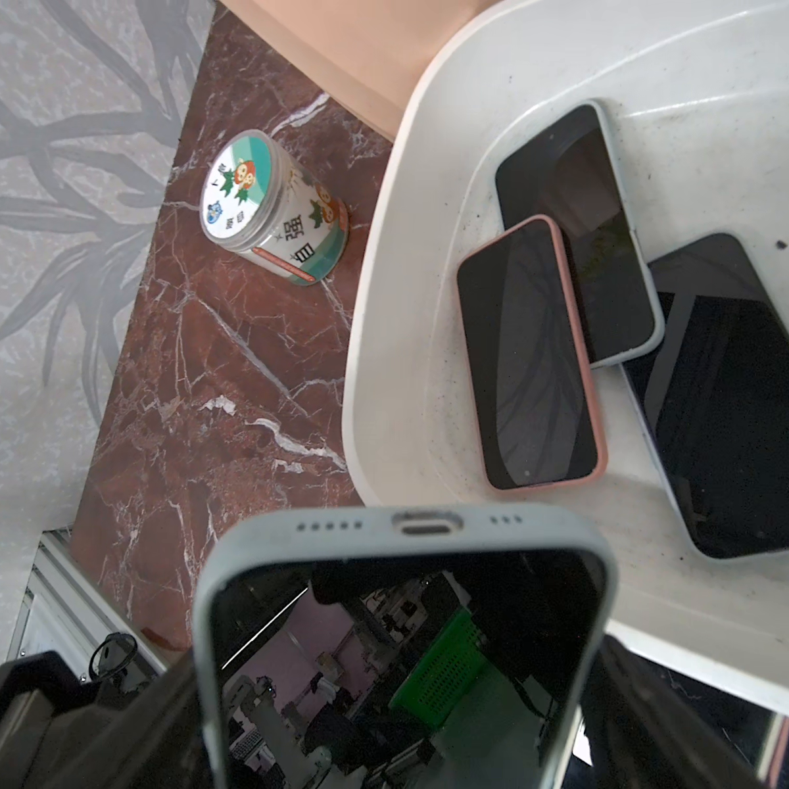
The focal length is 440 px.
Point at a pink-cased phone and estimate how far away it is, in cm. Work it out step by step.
Location: (531, 356)
Endpoints: (503, 234), (550, 484)
Span in pixels = √((550 − 503)² + (484 − 234)²) = 254 px
Real span ≈ 14.6 cm
Depth = focal length × real span / span in pixels = 440 × 14.6 / 254 = 25.3 cm
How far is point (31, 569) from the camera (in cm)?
58.5
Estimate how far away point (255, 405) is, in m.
0.412
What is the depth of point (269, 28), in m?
0.248
